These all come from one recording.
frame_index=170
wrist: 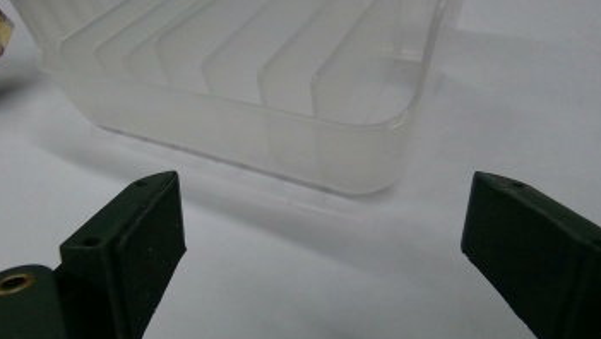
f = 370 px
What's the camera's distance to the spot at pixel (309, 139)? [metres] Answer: 0.153 m.
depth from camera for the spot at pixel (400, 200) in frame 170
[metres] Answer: 0.177 m.
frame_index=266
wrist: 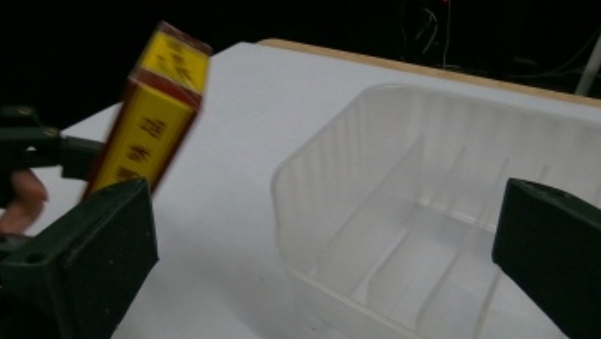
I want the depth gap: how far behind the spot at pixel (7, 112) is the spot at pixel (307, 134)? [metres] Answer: 0.200 m.
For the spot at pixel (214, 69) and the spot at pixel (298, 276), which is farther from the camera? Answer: The spot at pixel (214, 69).
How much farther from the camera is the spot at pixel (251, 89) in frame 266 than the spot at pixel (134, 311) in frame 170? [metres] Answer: 0.416 m.
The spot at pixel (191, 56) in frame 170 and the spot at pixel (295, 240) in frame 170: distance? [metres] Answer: 0.106 m.
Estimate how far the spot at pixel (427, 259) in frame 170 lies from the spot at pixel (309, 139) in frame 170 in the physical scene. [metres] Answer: 0.070 m.
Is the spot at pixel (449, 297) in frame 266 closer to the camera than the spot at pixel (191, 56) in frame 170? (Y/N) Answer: N.
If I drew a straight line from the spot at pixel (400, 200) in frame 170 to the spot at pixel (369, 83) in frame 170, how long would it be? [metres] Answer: 0.067 m.
